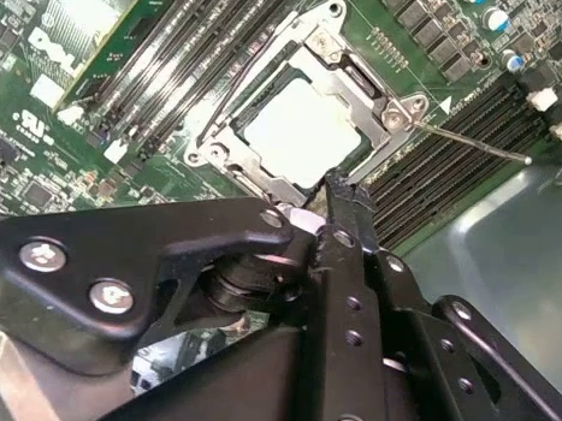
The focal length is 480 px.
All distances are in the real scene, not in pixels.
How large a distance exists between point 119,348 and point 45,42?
188mm

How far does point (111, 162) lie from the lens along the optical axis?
0.789 feet

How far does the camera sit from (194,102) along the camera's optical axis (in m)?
0.220

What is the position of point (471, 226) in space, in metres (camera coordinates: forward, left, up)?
(0.241, -0.098, -0.008)

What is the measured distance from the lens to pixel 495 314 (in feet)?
0.635

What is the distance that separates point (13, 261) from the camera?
6.7cm

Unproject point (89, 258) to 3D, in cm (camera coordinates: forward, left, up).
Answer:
(7.5, 2.9, -0.7)

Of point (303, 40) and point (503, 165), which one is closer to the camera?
point (303, 40)

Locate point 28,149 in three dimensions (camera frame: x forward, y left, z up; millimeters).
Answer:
(239, 123, 29)

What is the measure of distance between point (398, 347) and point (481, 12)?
16.0 cm

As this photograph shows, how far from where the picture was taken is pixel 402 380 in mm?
87

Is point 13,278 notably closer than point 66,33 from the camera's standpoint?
Yes

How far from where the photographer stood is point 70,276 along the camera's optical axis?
7.0 centimetres

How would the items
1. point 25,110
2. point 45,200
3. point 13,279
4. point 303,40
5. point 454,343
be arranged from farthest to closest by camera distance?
point 45,200, point 25,110, point 303,40, point 454,343, point 13,279

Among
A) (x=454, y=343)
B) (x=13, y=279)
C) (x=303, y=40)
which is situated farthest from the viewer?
(x=303, y=40)

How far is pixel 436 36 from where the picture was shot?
7.86 inches

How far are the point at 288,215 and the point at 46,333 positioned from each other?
0.074 m

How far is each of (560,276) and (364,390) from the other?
0.494 ft

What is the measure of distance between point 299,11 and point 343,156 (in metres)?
0.066

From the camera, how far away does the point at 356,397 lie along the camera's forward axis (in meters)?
0.068

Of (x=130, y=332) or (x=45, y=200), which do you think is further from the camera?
(x=45, y=200)

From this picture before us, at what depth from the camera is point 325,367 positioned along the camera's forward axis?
0.233 feet
